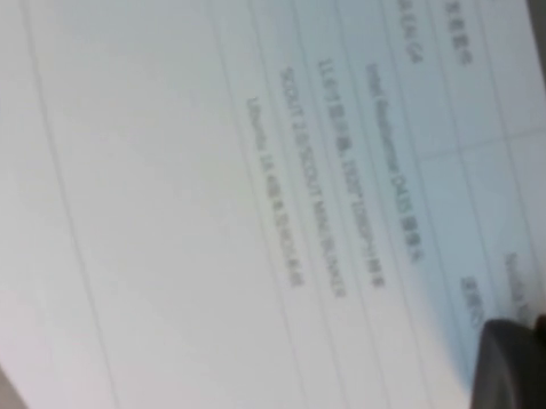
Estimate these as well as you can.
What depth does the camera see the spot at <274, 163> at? About 12.3 cm
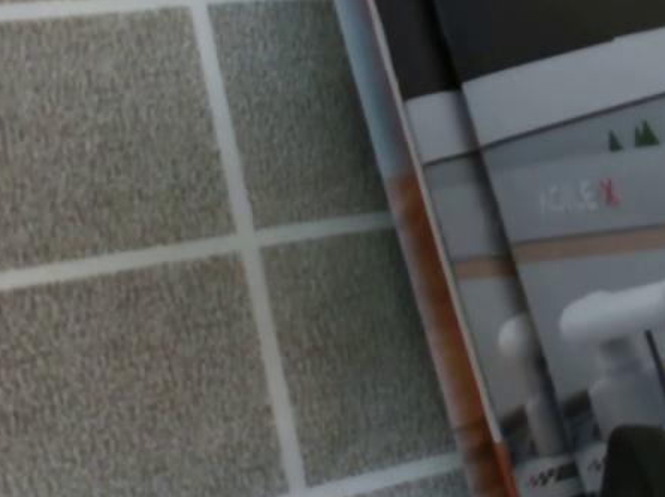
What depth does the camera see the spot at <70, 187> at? About 18.7 cm
